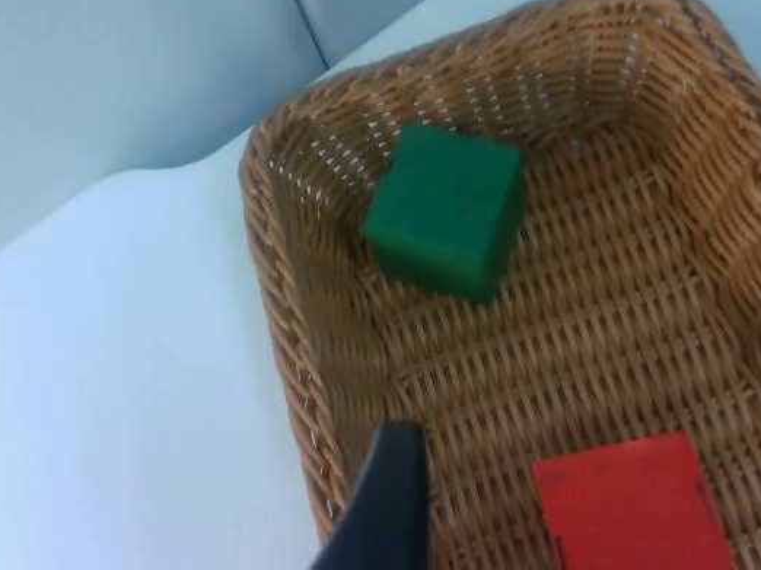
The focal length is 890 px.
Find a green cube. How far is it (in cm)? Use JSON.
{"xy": [445, 219], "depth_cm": 33.4}
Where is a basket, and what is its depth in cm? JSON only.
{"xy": [658, 306], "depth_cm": 35.4}
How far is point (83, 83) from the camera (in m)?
0.411
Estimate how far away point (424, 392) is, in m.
0.362
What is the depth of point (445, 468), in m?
0.347
